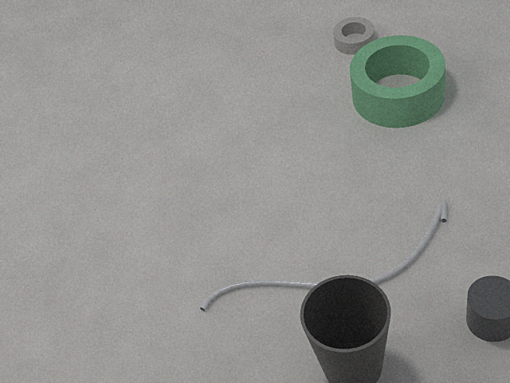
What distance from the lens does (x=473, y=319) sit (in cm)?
80.9

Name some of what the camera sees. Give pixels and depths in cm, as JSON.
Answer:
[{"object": "cylinder", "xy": [489, 309], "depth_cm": 79.6}]

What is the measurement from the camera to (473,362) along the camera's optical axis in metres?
0.807

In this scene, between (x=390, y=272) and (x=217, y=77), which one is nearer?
(x=390, y=272)

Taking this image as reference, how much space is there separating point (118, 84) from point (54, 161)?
147mm

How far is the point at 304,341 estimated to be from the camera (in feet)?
2.791

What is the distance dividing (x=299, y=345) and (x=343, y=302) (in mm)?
79

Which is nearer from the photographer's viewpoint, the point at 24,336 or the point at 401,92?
the point at 24,336

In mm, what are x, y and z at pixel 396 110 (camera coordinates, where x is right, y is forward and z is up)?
(165, 999, 94)

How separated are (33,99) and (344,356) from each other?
24.77 inches

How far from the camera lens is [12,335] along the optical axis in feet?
2.991

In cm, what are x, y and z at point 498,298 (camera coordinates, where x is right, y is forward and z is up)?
(22.8, 80.2, -9.9)

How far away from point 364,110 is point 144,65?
0.326 metres

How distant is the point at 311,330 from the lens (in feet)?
2.557

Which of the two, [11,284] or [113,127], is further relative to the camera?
[113,127]

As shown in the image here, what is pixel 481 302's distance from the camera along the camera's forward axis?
80.2cm

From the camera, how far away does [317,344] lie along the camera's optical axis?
736mm

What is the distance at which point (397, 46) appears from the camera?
1.047m
